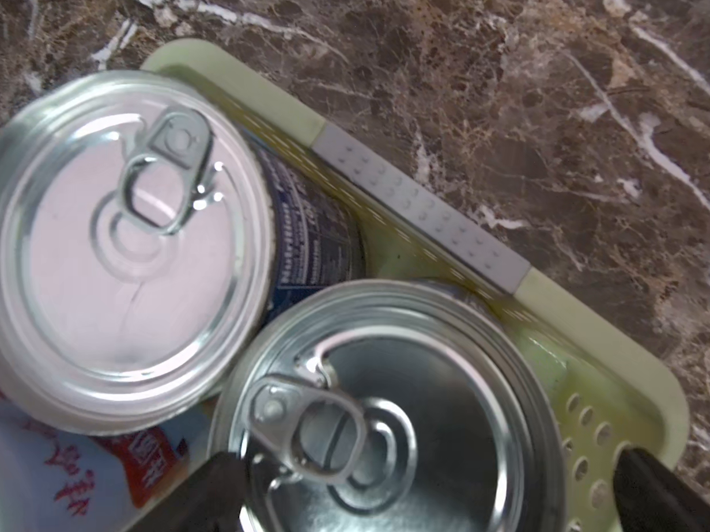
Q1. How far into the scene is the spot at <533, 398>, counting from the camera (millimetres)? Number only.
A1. 84

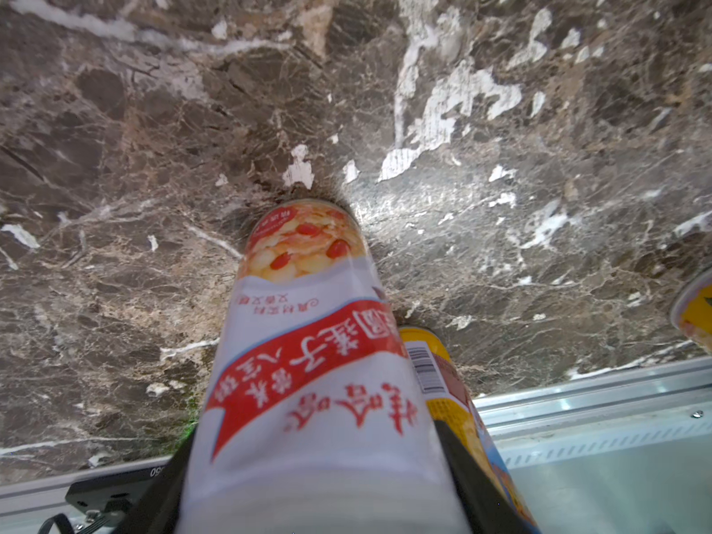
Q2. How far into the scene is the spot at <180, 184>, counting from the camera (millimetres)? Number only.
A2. 127

